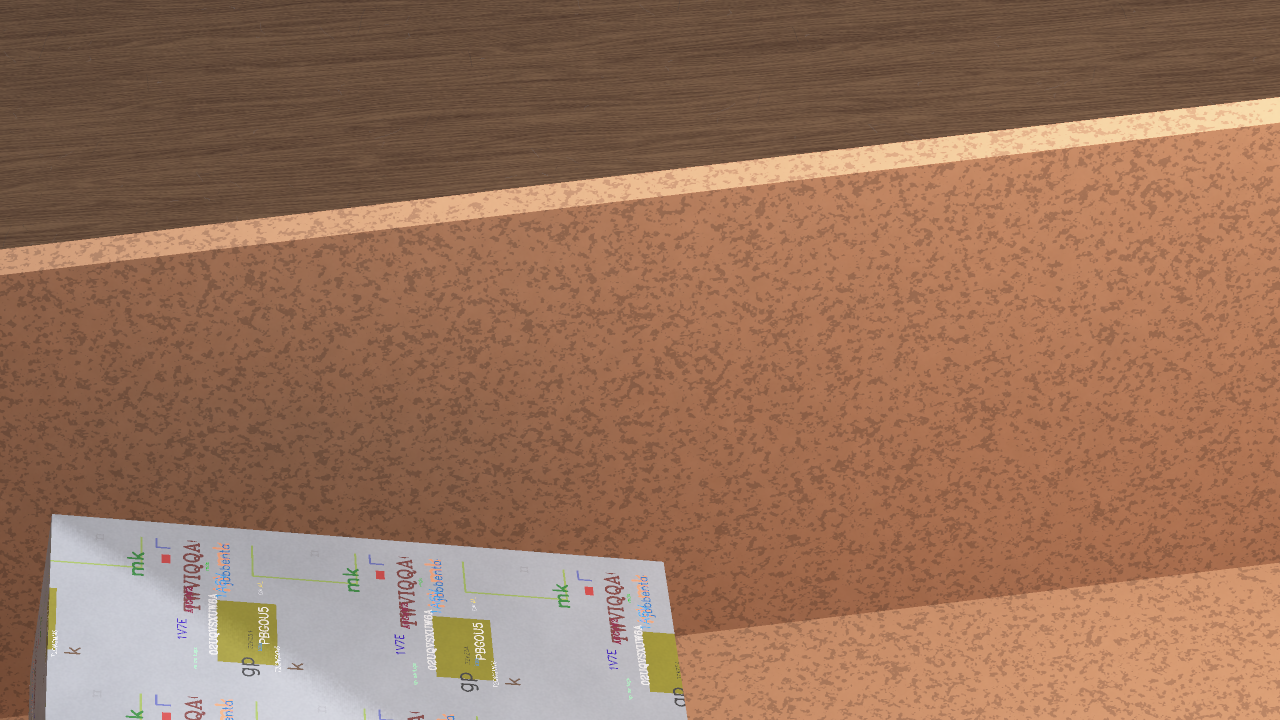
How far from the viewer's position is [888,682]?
41.57 inches

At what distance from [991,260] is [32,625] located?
0.303 meters

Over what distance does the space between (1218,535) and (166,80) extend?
77.59 inches

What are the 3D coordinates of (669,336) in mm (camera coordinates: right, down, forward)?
(8, -7, 1003)

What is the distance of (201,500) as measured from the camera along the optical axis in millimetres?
1026

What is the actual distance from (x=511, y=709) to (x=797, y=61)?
6.589 feet

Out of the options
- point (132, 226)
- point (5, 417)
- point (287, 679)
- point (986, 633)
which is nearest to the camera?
point (287, 679)

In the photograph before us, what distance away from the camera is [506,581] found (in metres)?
0.950

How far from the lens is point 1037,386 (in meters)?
1.028

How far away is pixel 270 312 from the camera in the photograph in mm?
985

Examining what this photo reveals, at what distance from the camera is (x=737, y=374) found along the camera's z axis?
3.328ft

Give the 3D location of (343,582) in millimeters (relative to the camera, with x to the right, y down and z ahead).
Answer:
(-78, 59, 937)

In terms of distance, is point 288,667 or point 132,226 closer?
point 288,667

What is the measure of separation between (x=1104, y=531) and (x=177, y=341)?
0.937 feet

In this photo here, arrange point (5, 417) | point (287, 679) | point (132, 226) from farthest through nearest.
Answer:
point (132, 226)
point (5, 417)
point (287, 679)

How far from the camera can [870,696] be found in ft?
3.451

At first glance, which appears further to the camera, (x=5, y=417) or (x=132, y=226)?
(x=132, y=226)

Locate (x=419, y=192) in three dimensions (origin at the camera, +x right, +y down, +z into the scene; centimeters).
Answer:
(-17.4, -13.2, 279.2)

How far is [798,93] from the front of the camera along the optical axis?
2854 mm

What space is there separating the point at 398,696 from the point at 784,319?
0.558 ft

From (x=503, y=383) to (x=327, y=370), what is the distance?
0.165ft

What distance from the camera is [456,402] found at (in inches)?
39.82

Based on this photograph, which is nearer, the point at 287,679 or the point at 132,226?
the point at 287,679
